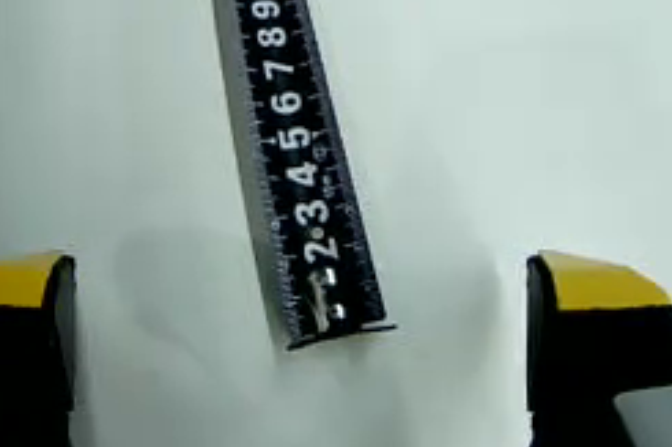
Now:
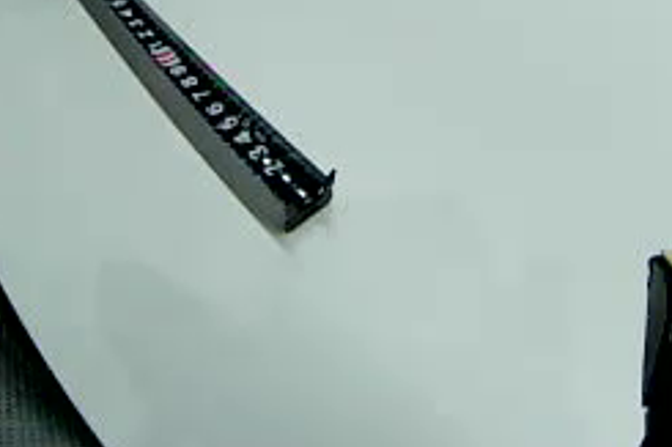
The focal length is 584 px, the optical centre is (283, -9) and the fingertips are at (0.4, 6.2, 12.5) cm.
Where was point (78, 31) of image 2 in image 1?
out of view
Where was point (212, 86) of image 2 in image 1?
[301, 61]
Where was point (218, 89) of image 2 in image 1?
[306, 70]
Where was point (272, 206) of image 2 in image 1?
[285, 302]
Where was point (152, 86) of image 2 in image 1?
[220, 12]
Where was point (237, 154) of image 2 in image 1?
[276, 199]
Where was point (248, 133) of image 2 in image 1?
[314, 169]
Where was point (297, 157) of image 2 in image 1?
[360, 252]
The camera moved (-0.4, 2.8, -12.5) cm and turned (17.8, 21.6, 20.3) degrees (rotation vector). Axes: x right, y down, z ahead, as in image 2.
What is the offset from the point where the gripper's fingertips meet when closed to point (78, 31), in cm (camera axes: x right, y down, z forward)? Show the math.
Same point in image 1: out of view, so can't triangulate
Depth by eye ≈ 30.3 cm
Right of the camera ≈ -11.1 cm
Down from the camera ≈ 2.2 cm
From the fingertips = (right, down, depth) - fingertips = (-11.1, 2.2, 30.3) - (0.4, 6.2, 12.5) = (-11.5, -4.0, 17.8) cm
Between the fingers? no
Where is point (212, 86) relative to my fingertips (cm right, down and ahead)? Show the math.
Same point in image 1: (301, 61)
Lens distortion: small
Without the rotation = (301, 61) rotated by (-17.8, -21.6, -20.3) degrees = (130, 297)
Shift in y = 297 - 86 = 211 px
Pixels from centre = 297 - (-9) = 306 px
Depth = (focal length × move down - pixels from centre × move ahead) / shift = (584 × 2.8 - 306 × (-12.5)) / 211 = (1635.2 - (-3825)) / 211 = 5460.2 / 211 = 25.9 cm
Right of the camera = (x - centre x) × depth / focal length = (212 - 283) × 25.9 / 584 = -3.1 cm
Down from the camera = (y - centre y) × depth / focal length = (86 - (-9)) × 25.9 / 584 = 4.2 cm
From the fingertips = (right, down, depth) - fingertips = (-3.1, 4.2, 25.9) - (0.4, 6.2, 12.5) = (-3.5, -2.0, 13.4) cm
Between the fingers? no
